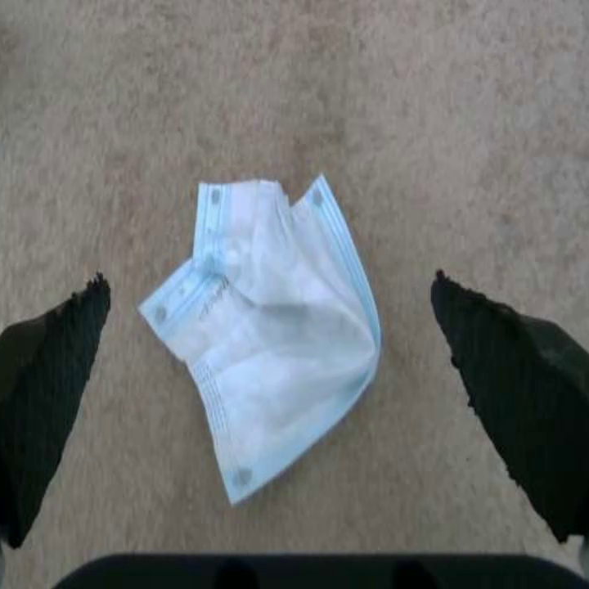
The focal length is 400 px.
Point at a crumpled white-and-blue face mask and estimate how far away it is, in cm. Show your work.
Position in the image: (273, 329)
Opposite edges: (181, 361), (365, 274)
Apparent span = sqrt((365 - 181)**2 + (361 - 274)**2) = 204 px
Actual span ~ 9.3 cm
Depth = focal length * actual span / apparent span = 400 * 9.3 / 204 = 18.2 cm
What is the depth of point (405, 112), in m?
0.24
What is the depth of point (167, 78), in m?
0.25
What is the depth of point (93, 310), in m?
0.11
